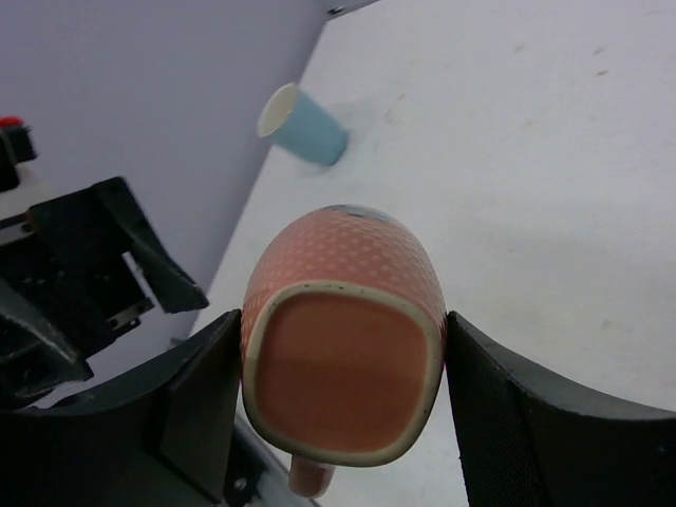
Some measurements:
The real-world width of the light blue cup is close to 7.6 cm.
Comparing the salmon pink mug and the light blue cup, the one that measures more along its longest axis is the light blue cup.
The real width of the salmon pink mug is roughly 5.3 cm.
Ranking the light blue cup and the salmon pink mug by depth, the farther comes out as the light blue cup.
The segment joining the light blue cup @ [297, 124] and the salmon pink mug @ [343, 316] has a length of 48.9 cm.
